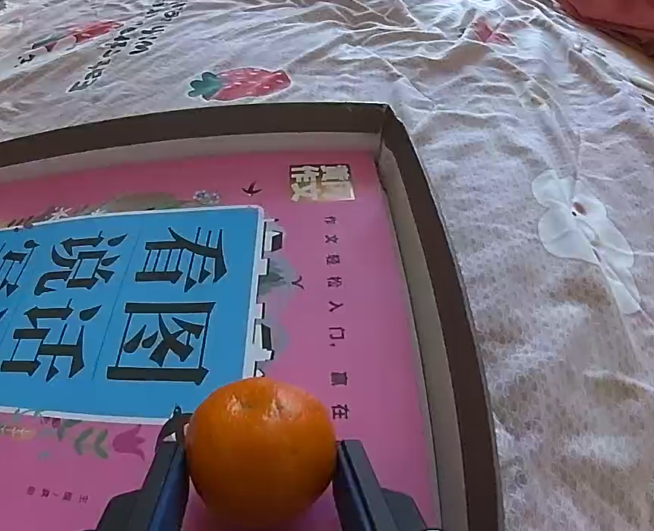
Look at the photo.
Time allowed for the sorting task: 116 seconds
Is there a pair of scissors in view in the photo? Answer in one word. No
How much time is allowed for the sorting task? The sorting task is allowed 116 seconds.
In this picture, how far from the camera is the orange at (259, 449)? 0.095 m
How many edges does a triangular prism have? Nine edges
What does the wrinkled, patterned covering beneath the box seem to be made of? It seems to be made of thin, soft fabric.
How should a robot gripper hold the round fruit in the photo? It should grip the fruit gently but securely so the skin isn't bruised or split.
